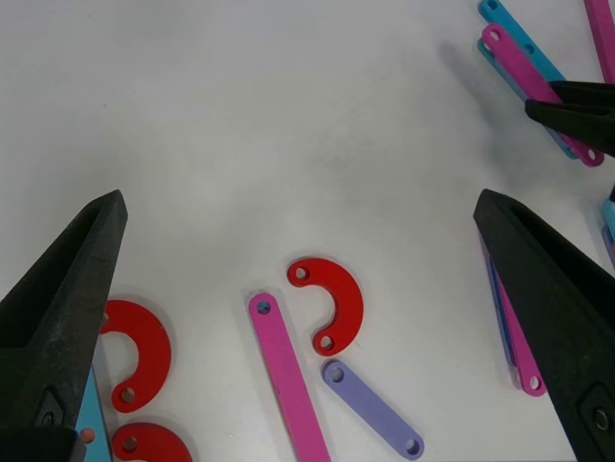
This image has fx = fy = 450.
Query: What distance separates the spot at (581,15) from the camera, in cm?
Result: 43.8cm.
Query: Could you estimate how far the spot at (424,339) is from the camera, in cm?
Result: 33.6cm.
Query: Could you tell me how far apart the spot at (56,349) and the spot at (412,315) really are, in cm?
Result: 29.0cm.
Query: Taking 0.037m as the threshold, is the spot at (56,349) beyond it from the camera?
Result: Yes.
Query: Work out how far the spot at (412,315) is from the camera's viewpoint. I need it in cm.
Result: 33.7cm.
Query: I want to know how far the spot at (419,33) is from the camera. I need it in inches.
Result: 15.4in.
